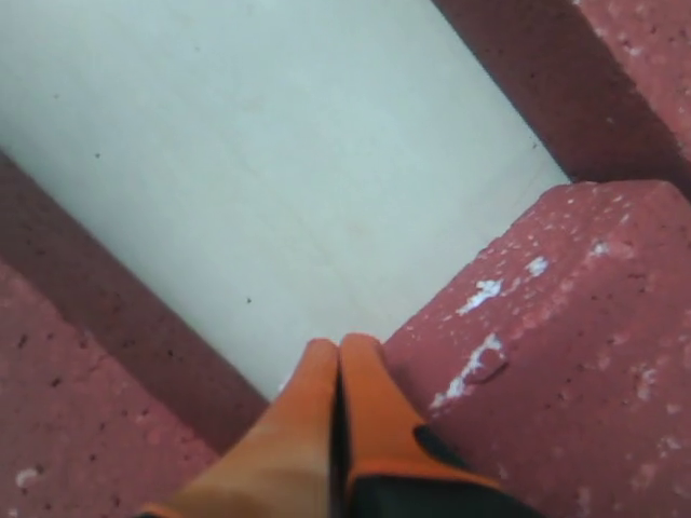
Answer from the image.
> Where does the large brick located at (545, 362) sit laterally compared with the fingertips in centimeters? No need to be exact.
5 centimetres to the right
